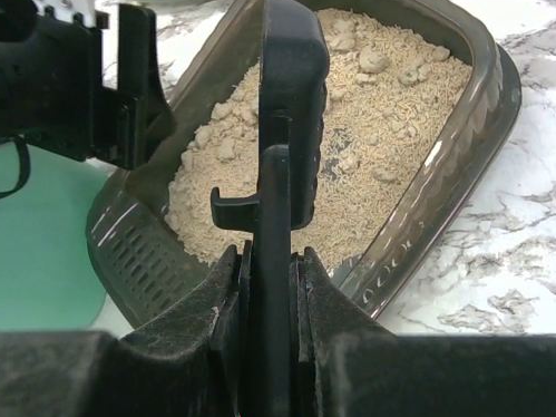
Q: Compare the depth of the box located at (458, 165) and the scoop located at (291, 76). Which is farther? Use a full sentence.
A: Of the box located at (458, 165) and the scoop located at (291, 76), the more distant from the viewpoint is the box.
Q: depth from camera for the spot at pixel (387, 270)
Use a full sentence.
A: The z-distance from the camera to the spot at pixel (387, 270) is 29.8 cm.
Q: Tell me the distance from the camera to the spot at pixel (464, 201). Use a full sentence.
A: The spot at pixel (464, 201) has a depth from the camera of 30.3 cm.
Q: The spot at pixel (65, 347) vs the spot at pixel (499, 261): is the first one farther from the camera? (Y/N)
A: N
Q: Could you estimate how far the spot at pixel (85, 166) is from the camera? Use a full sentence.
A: The z-distance from the camera to the spot at pixel (85, 166) is 43.6 cm.
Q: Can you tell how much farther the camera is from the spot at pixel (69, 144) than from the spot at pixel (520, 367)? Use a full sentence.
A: Behind the spot at pixel (520, 367), at a greater camera distance, sits the spot at pixel (69, 144), by 24.1 cm.
